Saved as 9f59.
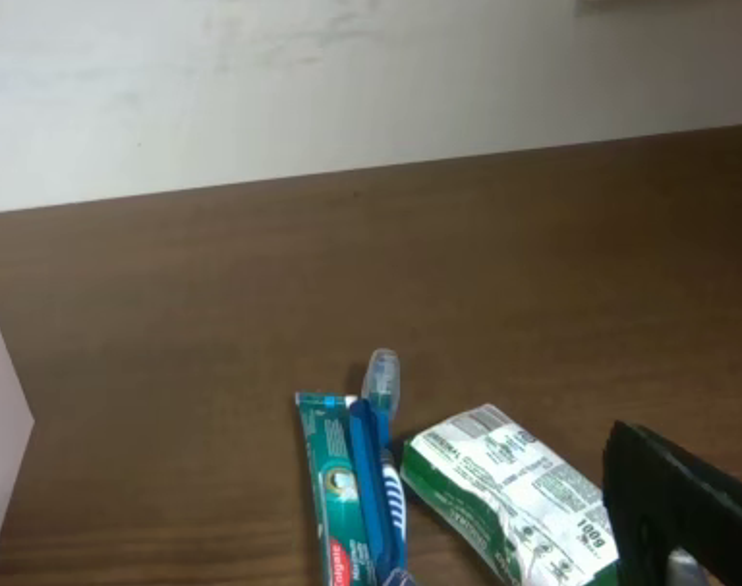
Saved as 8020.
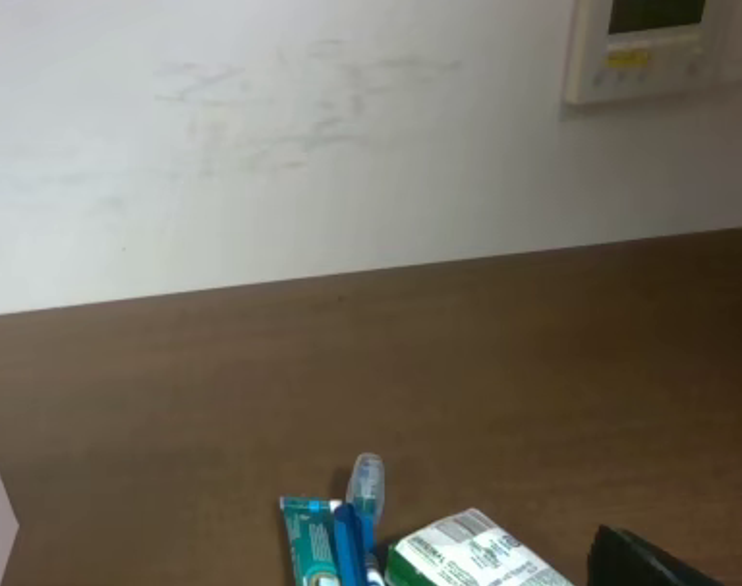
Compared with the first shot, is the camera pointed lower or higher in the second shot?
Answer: Higher.
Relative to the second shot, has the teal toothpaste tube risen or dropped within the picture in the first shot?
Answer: Risen.
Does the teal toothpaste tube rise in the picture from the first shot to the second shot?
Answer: No.
